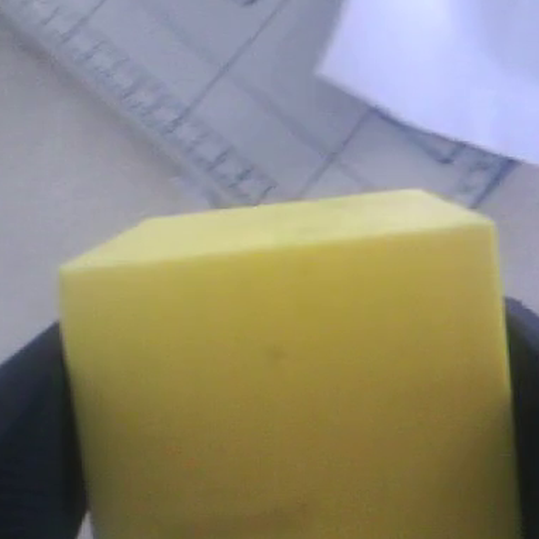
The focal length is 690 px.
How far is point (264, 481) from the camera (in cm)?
7.0
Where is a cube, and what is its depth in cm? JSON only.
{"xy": [289, 367], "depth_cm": 9.9}
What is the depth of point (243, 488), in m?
0.07
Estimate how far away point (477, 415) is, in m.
0.10
